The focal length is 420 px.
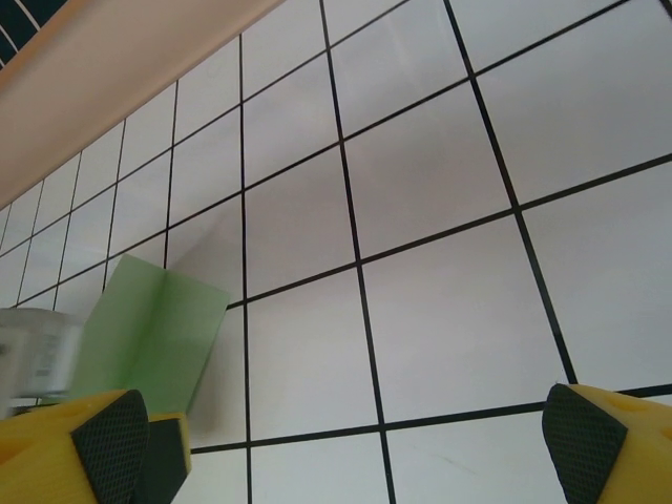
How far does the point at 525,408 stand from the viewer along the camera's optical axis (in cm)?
19.6

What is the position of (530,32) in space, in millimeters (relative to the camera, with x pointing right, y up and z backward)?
(121, 139, -254)

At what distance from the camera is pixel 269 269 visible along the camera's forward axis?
31.2 centimetres

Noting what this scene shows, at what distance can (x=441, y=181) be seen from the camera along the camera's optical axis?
257 millimetres

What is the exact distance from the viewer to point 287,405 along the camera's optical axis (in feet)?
0.88

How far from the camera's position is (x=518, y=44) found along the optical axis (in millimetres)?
256

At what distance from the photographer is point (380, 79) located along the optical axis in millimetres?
309

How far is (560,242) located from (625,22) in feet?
0.42

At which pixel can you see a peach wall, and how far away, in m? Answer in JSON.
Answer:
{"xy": [106, 95], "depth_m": 0.529}

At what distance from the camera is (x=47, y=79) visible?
504mm

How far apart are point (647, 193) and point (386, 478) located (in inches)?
7.61

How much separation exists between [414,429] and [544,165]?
0.16m

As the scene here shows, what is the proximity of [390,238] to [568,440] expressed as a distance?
187 mm

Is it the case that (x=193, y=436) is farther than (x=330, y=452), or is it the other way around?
(x=193, y=436)

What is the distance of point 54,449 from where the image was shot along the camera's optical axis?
2.60 inches

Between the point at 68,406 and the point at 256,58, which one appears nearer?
the point at 68,406

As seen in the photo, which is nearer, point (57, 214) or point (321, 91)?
point (321, 91)

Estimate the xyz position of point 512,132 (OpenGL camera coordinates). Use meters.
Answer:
(0.104, 0.072, -0.241)
